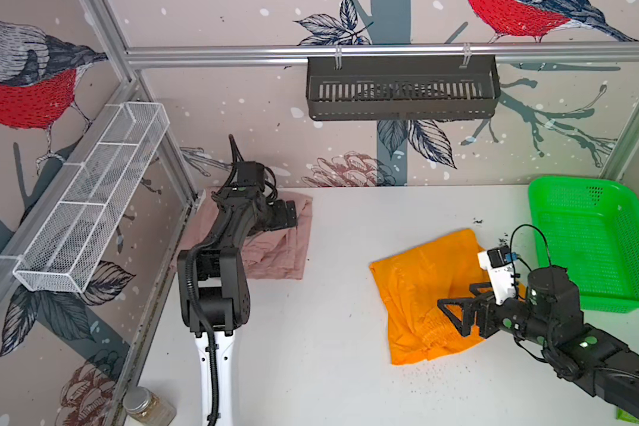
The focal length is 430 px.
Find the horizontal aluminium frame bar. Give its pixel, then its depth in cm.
(139, 54), 92.9 cm
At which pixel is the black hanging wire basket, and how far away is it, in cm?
(352, 91), 107.6 cm
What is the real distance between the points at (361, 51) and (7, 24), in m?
0.619
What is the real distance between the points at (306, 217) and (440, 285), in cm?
40.6
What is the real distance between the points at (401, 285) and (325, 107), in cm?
42.0
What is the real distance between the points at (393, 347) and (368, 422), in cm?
15.7
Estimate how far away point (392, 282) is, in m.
0.988
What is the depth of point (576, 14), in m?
0.910
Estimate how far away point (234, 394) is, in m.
0.678
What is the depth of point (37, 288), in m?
0.662
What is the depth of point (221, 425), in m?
0.653
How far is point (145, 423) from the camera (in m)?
0.781
